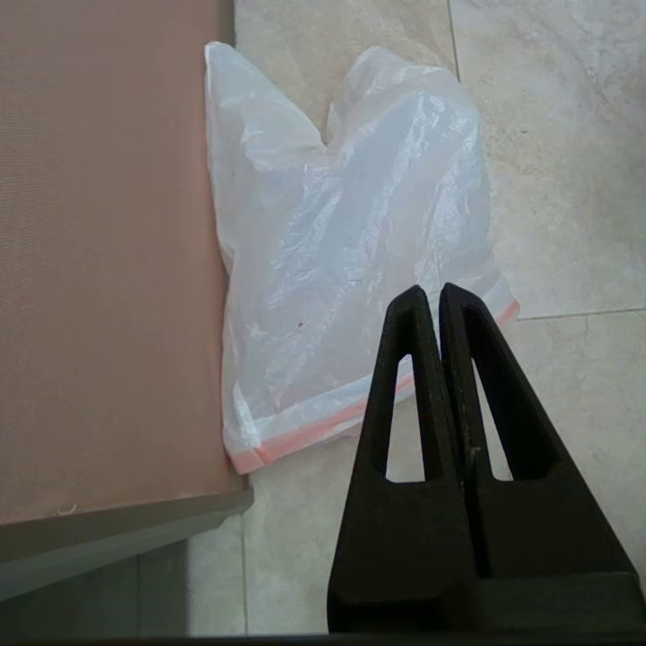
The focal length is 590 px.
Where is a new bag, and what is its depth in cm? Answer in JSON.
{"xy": [340, 242], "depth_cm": 58.2}
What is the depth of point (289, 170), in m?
0.570
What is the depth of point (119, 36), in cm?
41.7
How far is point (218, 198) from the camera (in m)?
0.595
